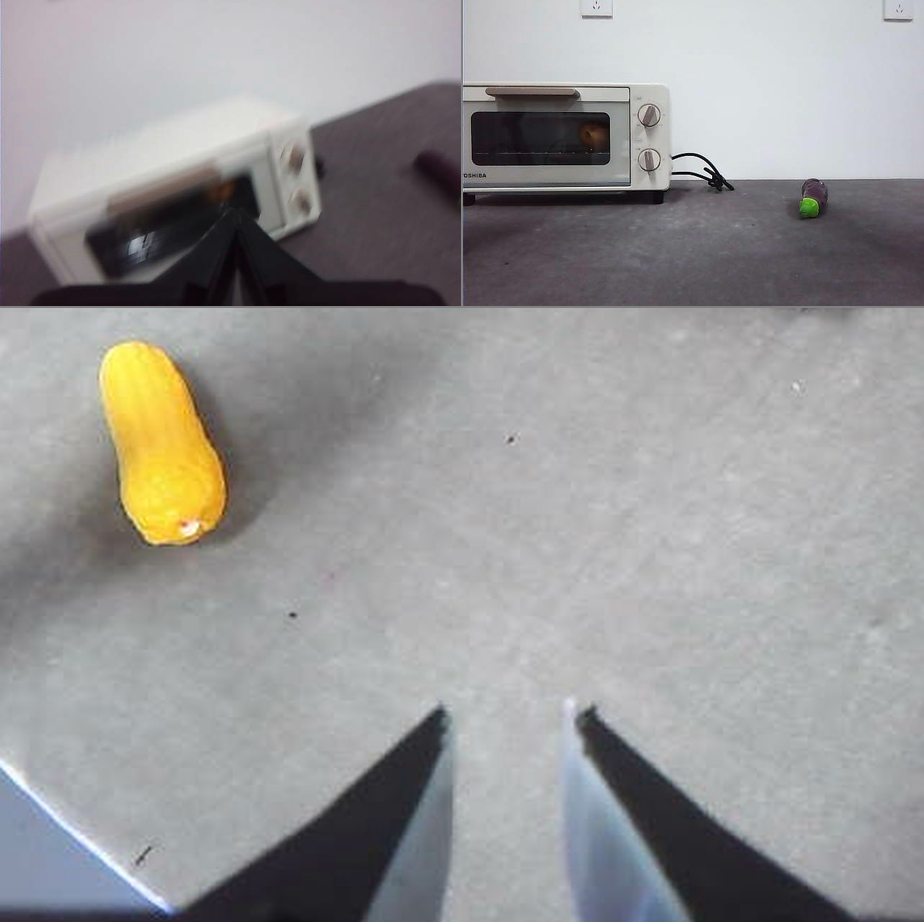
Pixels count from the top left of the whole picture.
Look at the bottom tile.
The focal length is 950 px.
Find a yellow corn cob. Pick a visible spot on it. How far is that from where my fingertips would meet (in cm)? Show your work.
Where the fingertips would meet: at (518, 729), depth ≈ 13.4 cm
Yellow corn cob: at (163, 442), depth ≈ 44.6 cm
Forward = object depth - fingertip depth = 44.6 - 13.4 = 31.2 cm
Right of the fingertips ≈ -16.6 cm
Down from the fingertips ≈ -7.4 cm
Total distance = √(forward² + right² + down²) = √(31.2² + (-16.6)² + (-7.4)²) = 36.1 cm
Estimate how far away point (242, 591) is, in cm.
44.2
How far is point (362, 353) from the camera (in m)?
0.514
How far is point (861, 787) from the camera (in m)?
0.364
